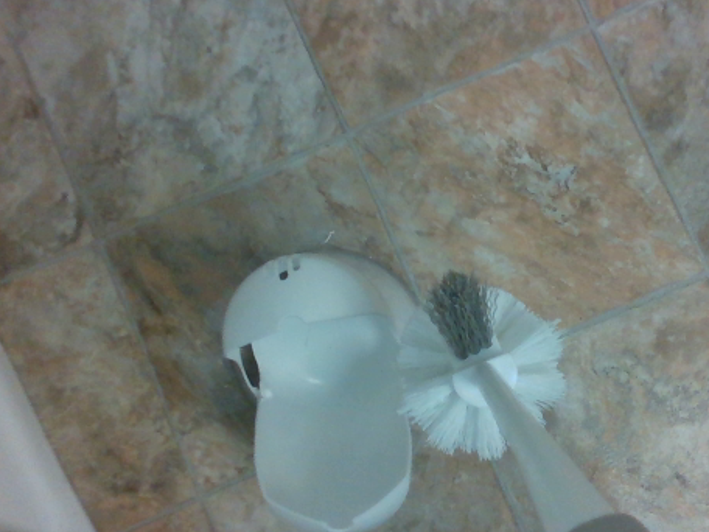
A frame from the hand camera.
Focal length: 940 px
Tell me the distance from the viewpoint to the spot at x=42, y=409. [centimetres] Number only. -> 69.1
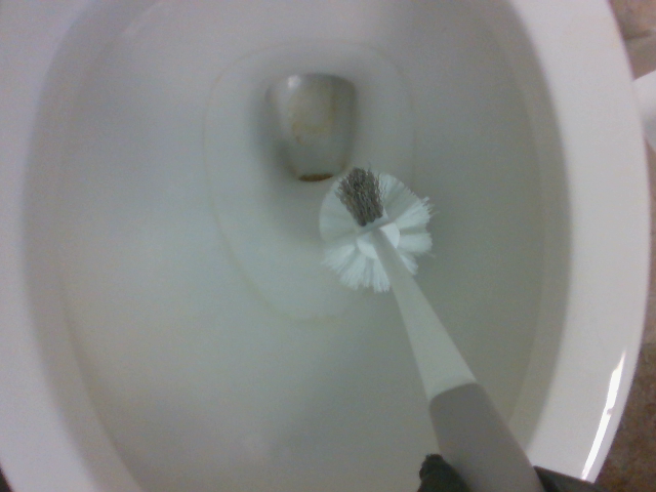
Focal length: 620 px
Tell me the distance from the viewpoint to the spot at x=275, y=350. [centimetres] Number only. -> 45.5
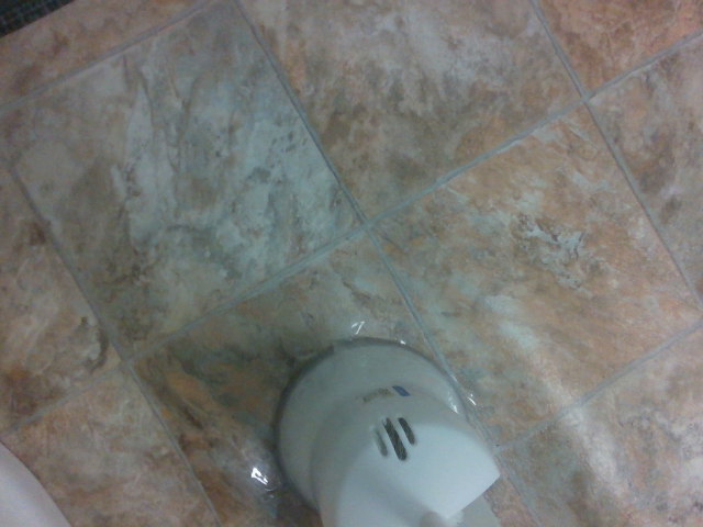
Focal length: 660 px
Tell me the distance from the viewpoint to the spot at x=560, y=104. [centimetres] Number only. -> 51.3
